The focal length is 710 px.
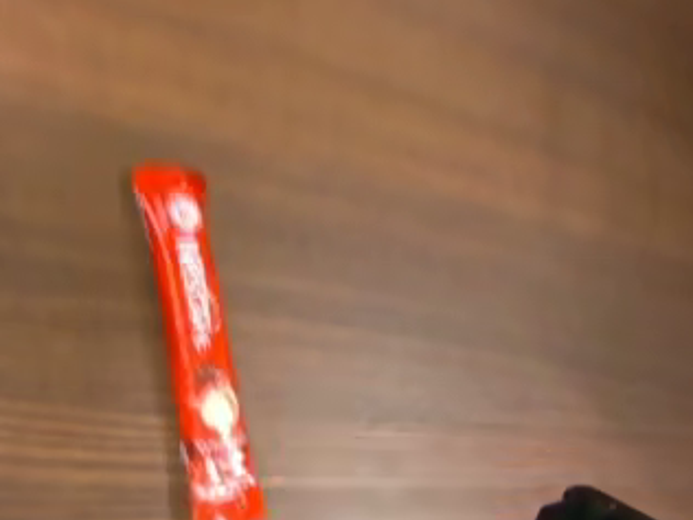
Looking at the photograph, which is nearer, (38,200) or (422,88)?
(38,200)

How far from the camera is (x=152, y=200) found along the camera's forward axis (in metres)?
0.290

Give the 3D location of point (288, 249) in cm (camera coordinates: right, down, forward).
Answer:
(-2.8, -0.5, 33.9)

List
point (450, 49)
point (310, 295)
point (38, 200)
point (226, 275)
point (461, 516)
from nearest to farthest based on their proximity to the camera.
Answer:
point (38, 200) < point (226, 275) < point (310, 295) < point (461, 516) < point (450, 49)

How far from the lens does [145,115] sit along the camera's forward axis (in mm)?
305

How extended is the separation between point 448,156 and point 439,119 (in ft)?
0.073

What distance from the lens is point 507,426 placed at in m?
0.405

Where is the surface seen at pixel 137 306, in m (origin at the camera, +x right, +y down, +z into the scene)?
(-0.086, 0.019, 0.284)

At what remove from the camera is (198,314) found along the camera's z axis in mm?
289

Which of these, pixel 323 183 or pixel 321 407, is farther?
pixel 323 183

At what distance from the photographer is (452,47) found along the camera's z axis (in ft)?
1.454

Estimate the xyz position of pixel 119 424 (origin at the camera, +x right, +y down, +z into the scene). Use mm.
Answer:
(-89, 65, 270)

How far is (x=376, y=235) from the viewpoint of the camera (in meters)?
0.374

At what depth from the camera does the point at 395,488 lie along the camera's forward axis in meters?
0.349

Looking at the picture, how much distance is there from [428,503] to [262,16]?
10.06 inches

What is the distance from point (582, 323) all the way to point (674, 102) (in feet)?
0.744

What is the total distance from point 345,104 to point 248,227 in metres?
0.096

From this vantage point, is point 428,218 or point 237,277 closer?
point 237,277

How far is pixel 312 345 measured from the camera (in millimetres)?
335

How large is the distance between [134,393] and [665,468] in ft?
1.178

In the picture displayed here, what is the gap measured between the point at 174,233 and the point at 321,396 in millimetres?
104

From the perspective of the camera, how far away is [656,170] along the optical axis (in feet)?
1.811

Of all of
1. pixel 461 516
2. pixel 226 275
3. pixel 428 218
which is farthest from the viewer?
pixel 428 218
